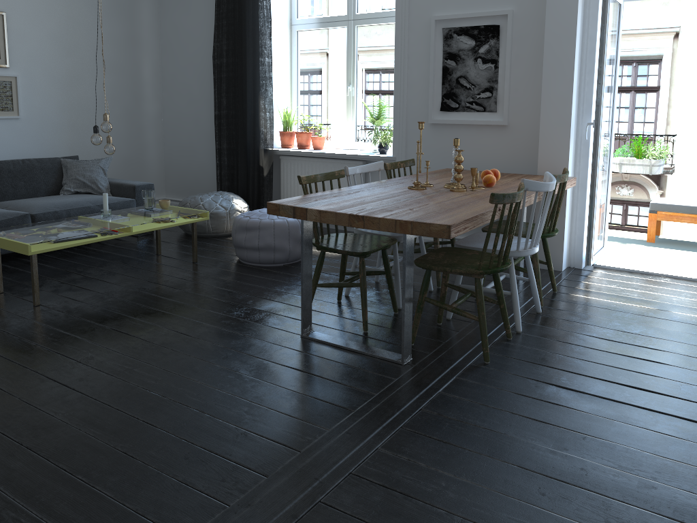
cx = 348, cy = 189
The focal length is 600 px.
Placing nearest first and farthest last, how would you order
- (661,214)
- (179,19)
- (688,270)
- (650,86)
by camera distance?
(688,270)
(661,214)
(179,19)
(650,86)

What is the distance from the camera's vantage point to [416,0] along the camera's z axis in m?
5.10

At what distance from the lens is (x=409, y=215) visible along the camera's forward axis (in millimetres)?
2743

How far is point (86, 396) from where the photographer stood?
2.49 meters

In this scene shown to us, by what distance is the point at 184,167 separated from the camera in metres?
6.93

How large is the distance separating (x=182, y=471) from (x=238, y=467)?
0.18m

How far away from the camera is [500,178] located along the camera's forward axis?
4.24 metres

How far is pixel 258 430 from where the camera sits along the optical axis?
2.24 meters

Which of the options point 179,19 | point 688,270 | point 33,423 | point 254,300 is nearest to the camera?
point 33,423

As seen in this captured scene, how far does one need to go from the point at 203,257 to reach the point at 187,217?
16.1 inches

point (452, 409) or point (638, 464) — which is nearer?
point (638, 464)

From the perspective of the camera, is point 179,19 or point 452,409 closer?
point 452,409

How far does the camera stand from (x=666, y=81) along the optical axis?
1141 cm

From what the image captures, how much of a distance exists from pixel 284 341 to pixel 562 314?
1662mm

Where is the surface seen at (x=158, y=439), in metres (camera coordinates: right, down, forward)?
(-0.69, 0.91, 2.18)

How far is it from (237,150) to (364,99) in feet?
4.68

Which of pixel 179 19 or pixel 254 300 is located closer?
pixel 254 300

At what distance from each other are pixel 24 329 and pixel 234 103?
11.3 feet

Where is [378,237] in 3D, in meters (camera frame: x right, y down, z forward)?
(0.17, 0.28, 3.54)

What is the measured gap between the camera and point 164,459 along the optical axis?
2054 mm

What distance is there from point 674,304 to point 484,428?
2.14 metres

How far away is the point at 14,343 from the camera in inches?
119

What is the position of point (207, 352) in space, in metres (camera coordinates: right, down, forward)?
(-0.69, 0.80, 2.95)
